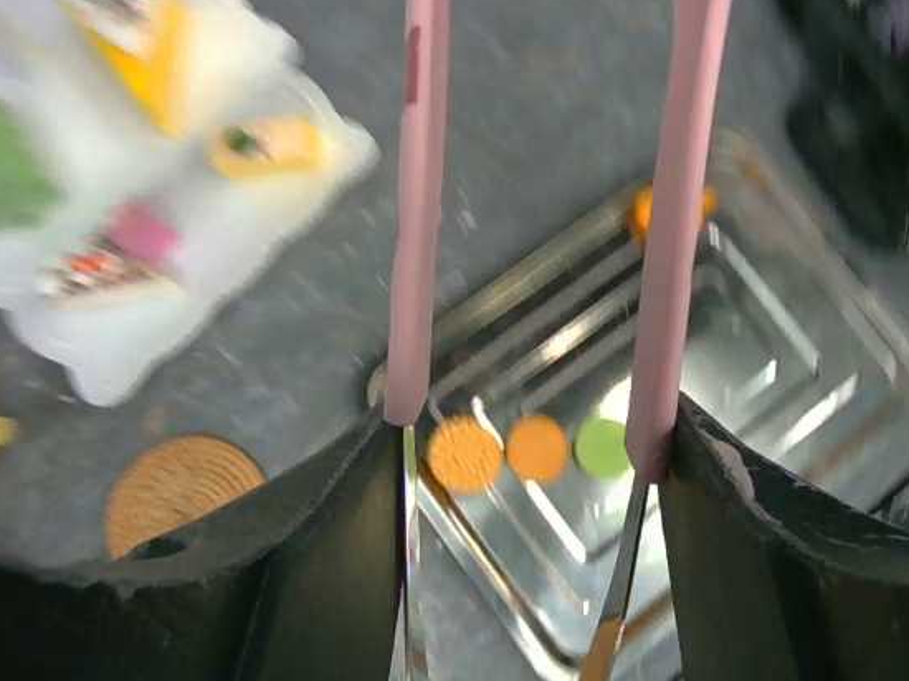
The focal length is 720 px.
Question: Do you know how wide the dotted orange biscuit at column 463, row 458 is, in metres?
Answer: 0.051 metres.

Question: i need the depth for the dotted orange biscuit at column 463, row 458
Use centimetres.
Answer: 46.5 centimetres.

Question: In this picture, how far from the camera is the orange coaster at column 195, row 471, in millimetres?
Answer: 452 millimetres.

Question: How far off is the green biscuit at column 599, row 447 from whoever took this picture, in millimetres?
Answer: 479 millimetres.

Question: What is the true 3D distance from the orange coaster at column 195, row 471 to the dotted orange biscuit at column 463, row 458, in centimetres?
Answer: 17.0 centimetres.

